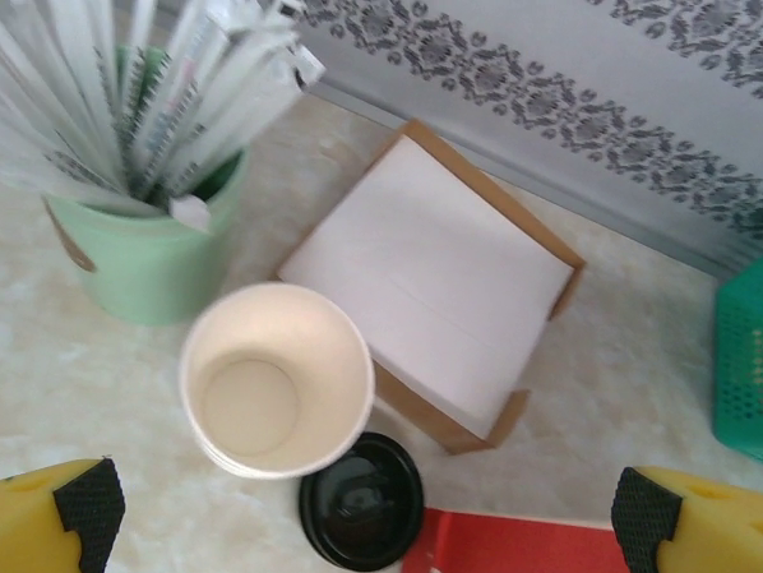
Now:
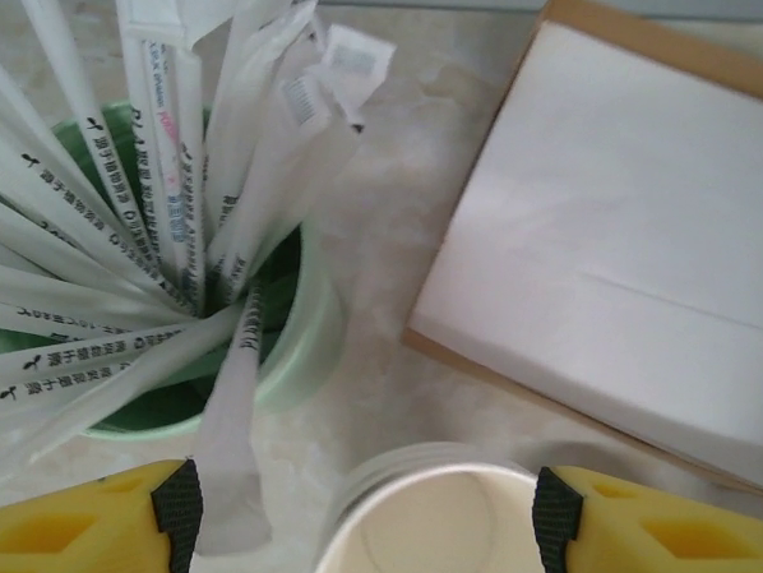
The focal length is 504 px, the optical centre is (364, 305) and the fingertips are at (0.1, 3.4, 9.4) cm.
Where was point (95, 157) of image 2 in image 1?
[127, 73]
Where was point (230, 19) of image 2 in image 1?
[252, 28]
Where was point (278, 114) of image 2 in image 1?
[265, 73]
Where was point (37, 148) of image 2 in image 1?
[102, 49]
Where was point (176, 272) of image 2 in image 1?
[135, 171]
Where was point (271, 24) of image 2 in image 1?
[277, 34]
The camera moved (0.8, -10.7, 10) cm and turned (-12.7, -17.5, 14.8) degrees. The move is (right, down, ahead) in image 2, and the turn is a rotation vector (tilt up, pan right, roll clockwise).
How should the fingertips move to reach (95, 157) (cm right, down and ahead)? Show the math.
Match in image 1: (127, 73)
Lens distortion: small
Without the rotation = (127, 73) rotated by (12.7, 17.5, -14.8) degrees = (215, 10)
Parallax in y = 10 − 157 = -147 px
Pixels from centre = 10 − 305 = -295 px
Depth = (focal length × move down − pixels from centre × move ahead) ÷ parallax = (504 × (-10.7) − (-295) × 10) ÷ (-147) = (-5392.8 − (-2950)) ÷ (-147) = -2442.8 ÷ (-147) = 16.6 cm
Right of the camera = (x − centre x) × depth ÷ focal length = (95 − 364) × 16.6 ÷ 504 = -8.9 cm
Down from the camera = (y − centre y) × depth ÷ focal length = (157 − 305) × 16.6 ÷ 504 = -4.9 cm
Offset = (right, down, depth) − fingertips = (-8.9, -4.9, 16.6) − (0.1, 3.4, 9.4) = (-9.0, -8.3, 7.2) cm
Between the fingers? no
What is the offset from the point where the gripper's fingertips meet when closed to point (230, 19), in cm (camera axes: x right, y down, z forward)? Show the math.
Match in image 1: (252, 28)
Lens distortion: small
Without the rotation = (252, 28) rotated by (12.7, 17.5, -14.8) degrees = (312, -97)
Parallax in y = -97 − 19 = -116 px
Pixels from centre = -97 − 305 = -402 px
Depth = (focal length × move down − pixels from centre × move ahead) ÷ parallax = (504 × (-10.7) − (-402) × 10) ÷ (-116) = (-5392.8 − (-4020)) ÷ (-116) = -1372.8 ÷ (-116) = 11.8 cm
Right of the camera = (x − centre x) × depth ÷ focal length = (230 − 364) × 11.8 ÷ 504 = -3.1 cm
Down from the camera = (y − centre y) × depth ÷ focal length = (19 − 305) × 11.8 ÷ 504 = -6.7 cm
Offset = (right, down, depth) − fingertips = (-3.1, -6.7, 11.8) − (0.1, 3.4, 9.4) = (-3.2, -10.1, 2.4) cm
Between the fingers? no
